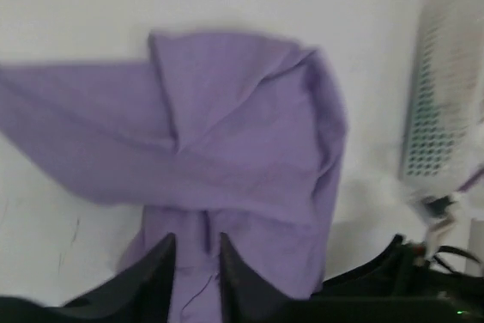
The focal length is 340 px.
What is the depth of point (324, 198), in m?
0.383
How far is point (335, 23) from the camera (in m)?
0.408
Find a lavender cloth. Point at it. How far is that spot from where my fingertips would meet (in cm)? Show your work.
Where the fingertips would meet: at (195, 238), depth: about 14.9 cm
Lavender cloth: at (218, 133), depth: about 32.2 cm
Forward = object depth - fingertip depth = 32.2 - 14.9 = 17.3 cm
Right of the fingertips: about 1.5 cm
Down from the fingertips: about -8.1 cm
Straight-line distance = sqrt(forward^2 + right^2 + down^2) = sqrt(17.3^2 + 1.5^2 + (-8.1)^2) = 19.2 cm
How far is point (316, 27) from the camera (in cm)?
39.1
